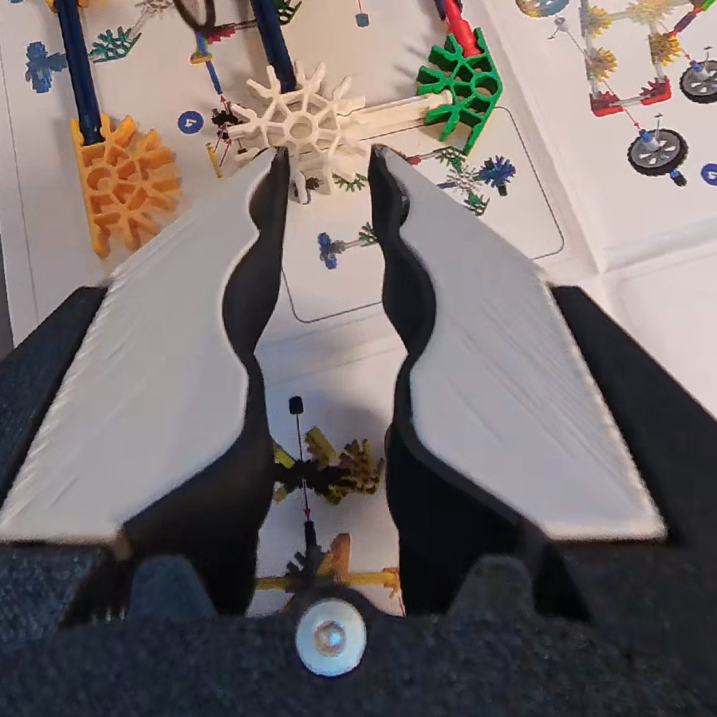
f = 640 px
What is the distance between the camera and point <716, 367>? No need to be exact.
Its depth is about 17 centimetres.
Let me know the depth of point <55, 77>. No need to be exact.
Looks like 16 centimetres.
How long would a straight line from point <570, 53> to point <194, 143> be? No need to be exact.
Around 11 centimetres.
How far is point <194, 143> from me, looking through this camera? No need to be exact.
Depth: 16 centimetres.
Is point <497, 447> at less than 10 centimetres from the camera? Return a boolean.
true
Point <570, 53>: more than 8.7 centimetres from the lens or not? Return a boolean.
true
